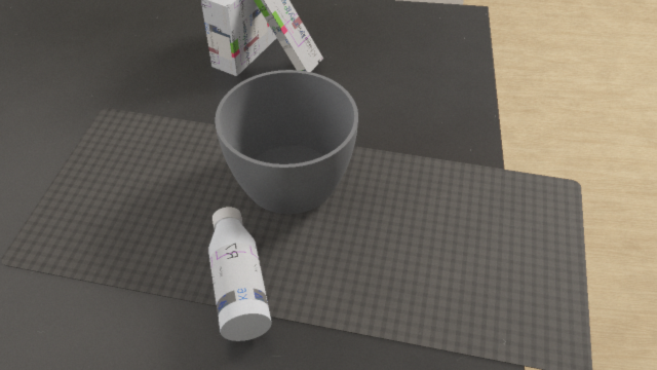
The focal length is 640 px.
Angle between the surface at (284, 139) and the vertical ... 22°
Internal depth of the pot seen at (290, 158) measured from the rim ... 94 mm
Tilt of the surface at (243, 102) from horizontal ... 84°
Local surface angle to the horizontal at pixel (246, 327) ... 90°
